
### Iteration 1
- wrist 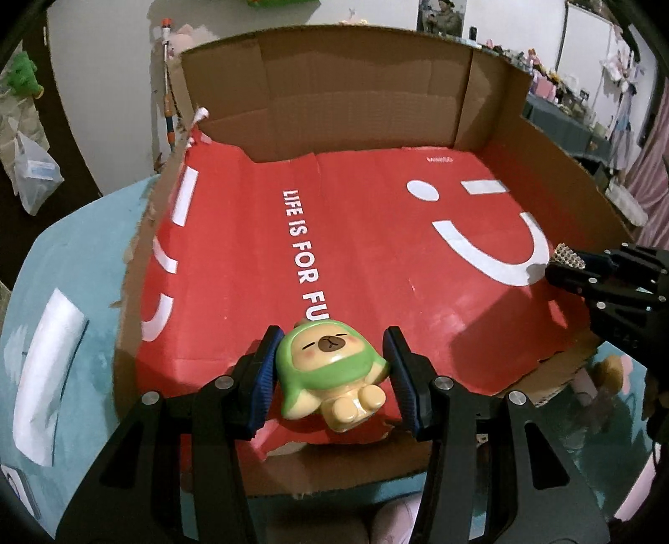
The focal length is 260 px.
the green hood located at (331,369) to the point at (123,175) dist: 58.9 inches

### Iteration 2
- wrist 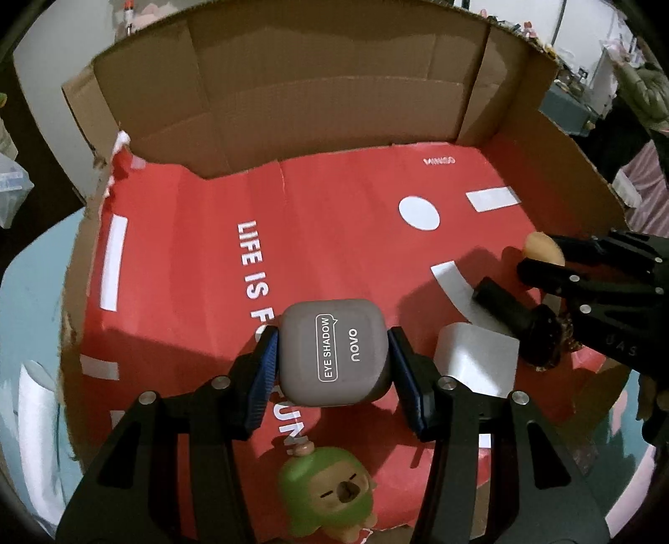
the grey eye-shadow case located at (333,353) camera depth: 4.0 inches

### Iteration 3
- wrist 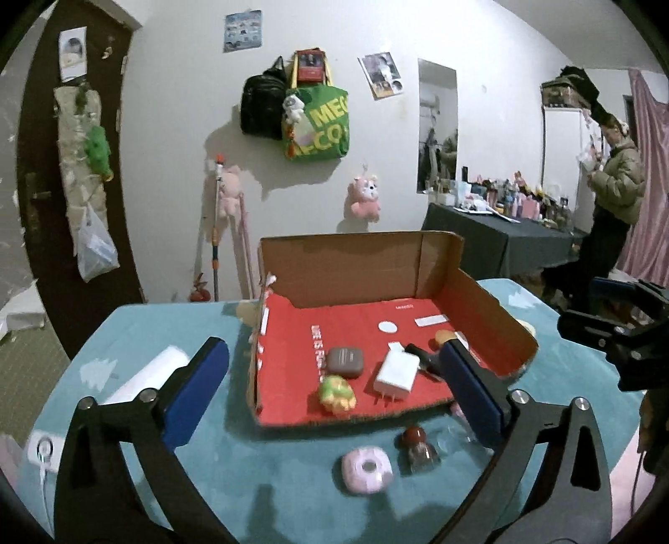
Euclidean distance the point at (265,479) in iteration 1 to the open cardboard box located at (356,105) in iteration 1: 11.3 inches

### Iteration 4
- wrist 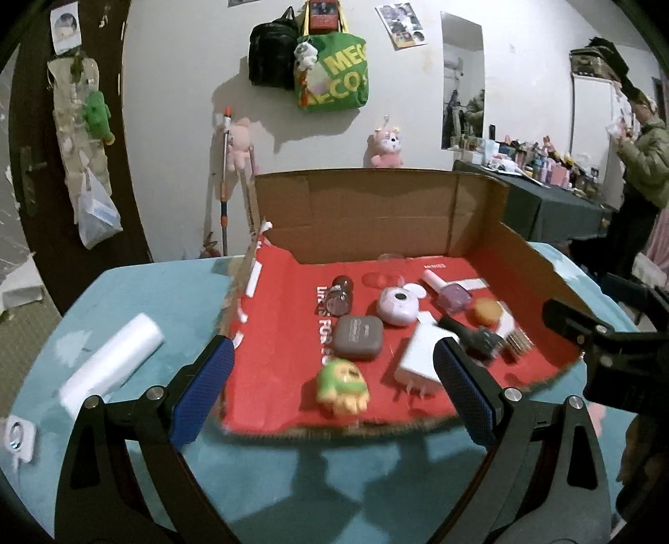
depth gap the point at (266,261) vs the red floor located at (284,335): 2.7 inches
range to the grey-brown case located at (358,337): 9.2 inches
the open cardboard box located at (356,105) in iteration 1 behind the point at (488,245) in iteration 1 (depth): 1.2 inches
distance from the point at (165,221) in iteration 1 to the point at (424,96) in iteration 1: 10.3 inches
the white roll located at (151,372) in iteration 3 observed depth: 9.9 inches
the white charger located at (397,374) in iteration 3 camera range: 11.2 inches
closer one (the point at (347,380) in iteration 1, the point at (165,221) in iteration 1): the point at (347,380) in iteration 1
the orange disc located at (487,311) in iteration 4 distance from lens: 10.1 inches
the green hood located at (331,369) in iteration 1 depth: 3.3 inches
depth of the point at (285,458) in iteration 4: 6.0 inches
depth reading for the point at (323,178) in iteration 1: 8.9 inches
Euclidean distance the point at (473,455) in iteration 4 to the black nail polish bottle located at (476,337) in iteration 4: 4.6 inches
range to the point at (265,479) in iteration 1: 3.1 inches
